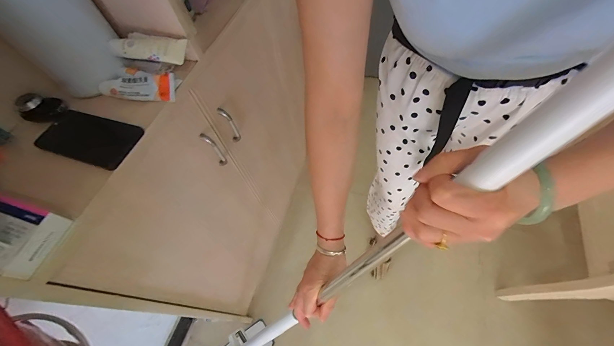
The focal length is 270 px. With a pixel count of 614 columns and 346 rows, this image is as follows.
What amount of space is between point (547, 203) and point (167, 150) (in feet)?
1.756

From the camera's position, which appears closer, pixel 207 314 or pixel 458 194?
pixel 458 194

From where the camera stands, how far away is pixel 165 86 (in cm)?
43.5

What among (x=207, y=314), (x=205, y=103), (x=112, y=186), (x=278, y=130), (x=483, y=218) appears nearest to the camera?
(x=483, y=218)

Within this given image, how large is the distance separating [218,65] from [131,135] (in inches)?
8.41

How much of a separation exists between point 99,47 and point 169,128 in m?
0.591

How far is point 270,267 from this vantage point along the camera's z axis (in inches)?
43.81

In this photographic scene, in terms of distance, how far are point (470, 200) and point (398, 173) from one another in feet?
1.471

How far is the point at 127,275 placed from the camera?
0.455 meters

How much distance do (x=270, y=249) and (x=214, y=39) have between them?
83.2 cm

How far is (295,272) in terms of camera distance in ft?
3.752

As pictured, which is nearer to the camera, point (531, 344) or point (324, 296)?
point (324, 296)

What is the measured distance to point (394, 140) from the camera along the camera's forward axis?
578 millimetres

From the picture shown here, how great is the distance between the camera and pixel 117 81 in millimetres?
446

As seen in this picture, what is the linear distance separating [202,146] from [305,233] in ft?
2.465

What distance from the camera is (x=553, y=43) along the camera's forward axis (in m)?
0.218

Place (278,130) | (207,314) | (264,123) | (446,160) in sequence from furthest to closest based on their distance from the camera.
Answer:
(278,130)
(264,123)
(207,314)
(446,160)

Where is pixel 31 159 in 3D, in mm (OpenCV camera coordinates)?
(-421, -21, 405)

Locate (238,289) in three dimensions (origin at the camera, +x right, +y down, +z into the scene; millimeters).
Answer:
(-230, 395, 898)

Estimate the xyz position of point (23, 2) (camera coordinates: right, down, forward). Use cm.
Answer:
(-54.5, -32.7, 50.9)

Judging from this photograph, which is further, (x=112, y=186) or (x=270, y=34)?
(x=270, y=34)

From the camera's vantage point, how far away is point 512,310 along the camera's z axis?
1.011m

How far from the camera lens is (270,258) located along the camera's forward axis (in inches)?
43.86
